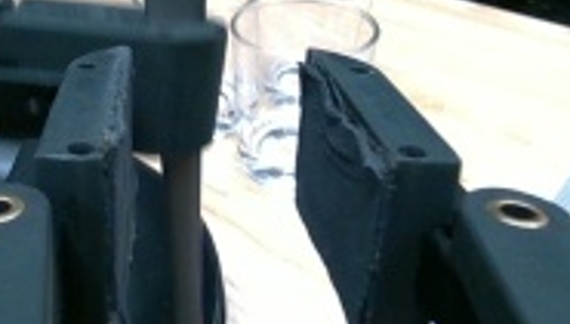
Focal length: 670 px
From the lens, the spot at x=75, y=146 is about seven centimetres away.
The range from the camera to the spot at x=229, y=282 is thirty-one centimetres.
The nearer to the camera, of the spot at x=408, y=121 and the spot at x=281, y=260, is the spot at x=408, y=121.
The range from the camera to the spot at x=482, y=245 is seven centimetres.
The depth of the spot at x=549, y=103 is forty-five centimetres.
From the lens, the spot at x=451, y=211 is about eight centimetres away.
Straight-line distance, the spot at x=229, y=282 to the spot at x=482, y=245: twenty-five centimetres.
The distance of the spot at x=451, y=211 from the spot at x=75, y=146 is about four centimetres.
